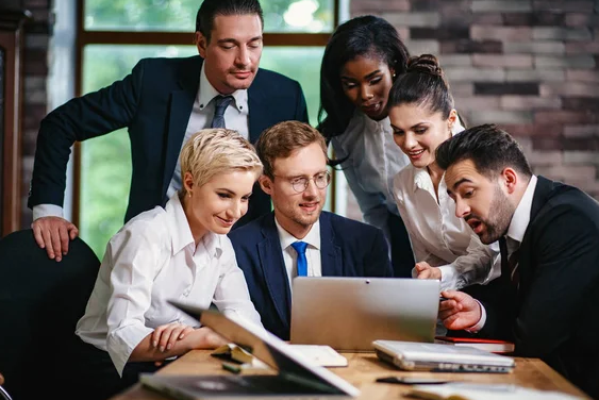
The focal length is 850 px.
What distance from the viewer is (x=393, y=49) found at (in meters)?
2.92

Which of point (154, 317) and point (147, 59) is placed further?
point (147, 59)

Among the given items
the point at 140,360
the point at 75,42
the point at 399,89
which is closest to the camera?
the point at 140,360

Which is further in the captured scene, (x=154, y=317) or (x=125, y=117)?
(x=125, y=117)

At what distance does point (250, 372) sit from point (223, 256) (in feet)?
2.55

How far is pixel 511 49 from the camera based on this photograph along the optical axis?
181 inches

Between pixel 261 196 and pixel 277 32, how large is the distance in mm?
2179

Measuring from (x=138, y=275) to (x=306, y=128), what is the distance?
2.51 feet

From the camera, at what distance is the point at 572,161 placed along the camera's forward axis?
4578 millimetres

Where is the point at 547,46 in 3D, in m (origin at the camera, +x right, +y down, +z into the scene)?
(1.34, -0.83, 4.59)

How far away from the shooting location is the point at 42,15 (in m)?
4.65

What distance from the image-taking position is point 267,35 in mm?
4884

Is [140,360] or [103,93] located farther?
[103,93]

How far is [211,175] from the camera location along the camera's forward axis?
2.26 m

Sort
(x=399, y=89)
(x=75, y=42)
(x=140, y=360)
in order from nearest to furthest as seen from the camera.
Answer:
(x=140, y=360) → (x=399, y=89) → (x=75, y=42)

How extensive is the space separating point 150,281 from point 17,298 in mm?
492

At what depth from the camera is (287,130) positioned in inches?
102

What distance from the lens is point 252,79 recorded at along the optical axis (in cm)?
280

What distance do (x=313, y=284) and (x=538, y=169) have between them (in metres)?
2.96

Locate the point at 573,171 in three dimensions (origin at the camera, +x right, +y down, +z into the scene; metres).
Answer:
(1.48, -0.15, 4.58)

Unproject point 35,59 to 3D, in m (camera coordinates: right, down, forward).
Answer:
(-1.44, -0.77, 4.65)

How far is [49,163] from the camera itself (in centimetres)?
281

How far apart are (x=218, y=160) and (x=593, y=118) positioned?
296cm
